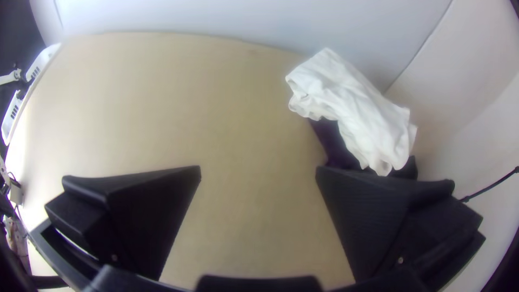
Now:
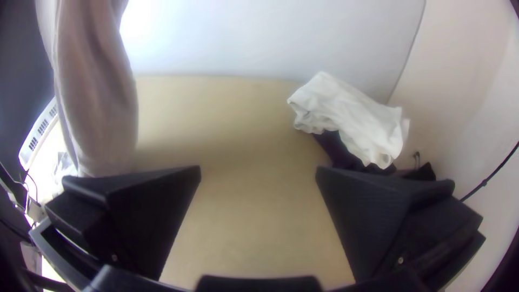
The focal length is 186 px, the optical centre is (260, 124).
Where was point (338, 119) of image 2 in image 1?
[341, 111]
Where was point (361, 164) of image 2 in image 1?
[359, 165]
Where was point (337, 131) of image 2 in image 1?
[336, 121]
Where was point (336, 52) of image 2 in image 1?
[345, 27]
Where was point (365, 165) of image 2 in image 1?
[362, 167]
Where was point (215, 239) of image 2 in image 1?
[193, 232]
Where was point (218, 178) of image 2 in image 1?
[198, 162]
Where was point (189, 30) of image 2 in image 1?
out of view
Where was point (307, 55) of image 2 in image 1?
[312, 25]
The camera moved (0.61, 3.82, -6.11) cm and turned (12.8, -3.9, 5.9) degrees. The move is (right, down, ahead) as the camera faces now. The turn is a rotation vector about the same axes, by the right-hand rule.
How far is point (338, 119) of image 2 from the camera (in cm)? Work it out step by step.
Match in image 1: (341, 111)
Lens distortion: too large to triangulate
Depth ≈ 35.0 cm
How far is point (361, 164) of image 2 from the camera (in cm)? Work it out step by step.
Match in image 1: (359, 165)
Lens distortion: too large to triangulate
Depth ≈ 32.4 cm
